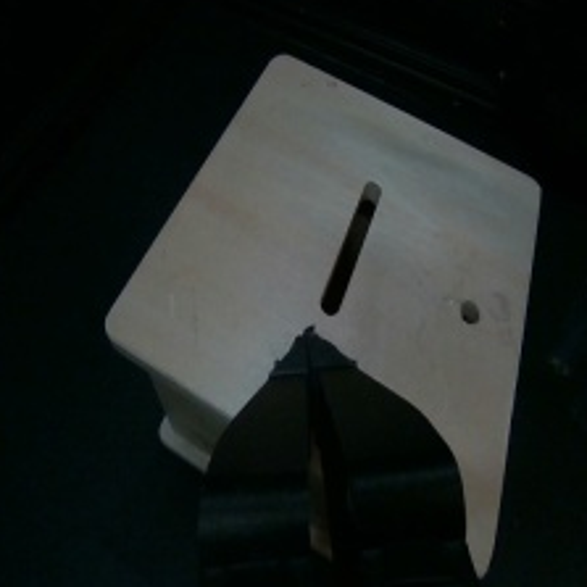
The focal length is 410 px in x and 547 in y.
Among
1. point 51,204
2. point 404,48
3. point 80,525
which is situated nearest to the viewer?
point 80,525

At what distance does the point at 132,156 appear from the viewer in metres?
0.324

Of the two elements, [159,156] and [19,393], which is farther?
[159,156]

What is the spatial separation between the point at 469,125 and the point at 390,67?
0.286ft

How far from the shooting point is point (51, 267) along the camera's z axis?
11.09 inches

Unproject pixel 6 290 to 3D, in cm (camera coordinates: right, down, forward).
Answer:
(-18.9, -0.1, 27.2)

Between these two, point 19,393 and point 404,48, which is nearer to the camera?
point 19,393

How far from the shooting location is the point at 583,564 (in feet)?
0.799

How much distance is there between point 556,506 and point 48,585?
11.74 inches

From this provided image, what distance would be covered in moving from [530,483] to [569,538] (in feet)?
0.102

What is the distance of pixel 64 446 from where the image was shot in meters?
0.240

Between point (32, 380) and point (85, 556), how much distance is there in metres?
0.088

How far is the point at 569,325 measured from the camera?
306mm

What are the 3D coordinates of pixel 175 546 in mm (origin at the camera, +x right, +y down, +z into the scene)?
(-66, 105, 227)

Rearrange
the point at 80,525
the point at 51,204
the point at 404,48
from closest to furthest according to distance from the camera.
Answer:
the point at 80,525 → the point at 51,204 → the point at 404,48

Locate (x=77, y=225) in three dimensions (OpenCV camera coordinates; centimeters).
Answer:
(-15.4, -3.7, 29.6)

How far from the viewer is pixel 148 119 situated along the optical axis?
1.118ft

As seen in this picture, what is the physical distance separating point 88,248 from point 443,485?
281mm

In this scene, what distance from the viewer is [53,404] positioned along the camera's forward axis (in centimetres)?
24.9

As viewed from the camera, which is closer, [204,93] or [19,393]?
[19,393]

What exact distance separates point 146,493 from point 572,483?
0.267 m

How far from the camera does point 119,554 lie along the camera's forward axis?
223mm

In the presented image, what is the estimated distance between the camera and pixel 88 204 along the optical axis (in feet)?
0.997
